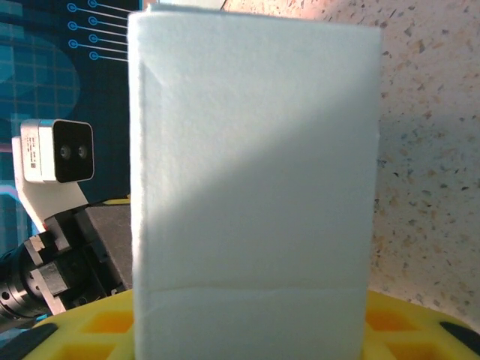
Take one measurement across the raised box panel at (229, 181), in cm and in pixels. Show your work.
True size ≈ 4.3 cm
Edges: (131, 181), (375, 181)
Apparent size = 375 - 131 = 244 px
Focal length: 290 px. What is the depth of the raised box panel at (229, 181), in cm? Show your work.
Distance from the camera = focal length · true size / apparent size = 290 · 4.3 / 244 = 5.1 cm
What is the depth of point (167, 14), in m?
0.047
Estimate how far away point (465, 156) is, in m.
0.093
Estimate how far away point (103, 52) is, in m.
0.648
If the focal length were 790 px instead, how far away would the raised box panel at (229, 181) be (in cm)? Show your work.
Distance from the camera = focal length · true size / apparent size = 790 · 4.3 / 244 = 13.9 cm
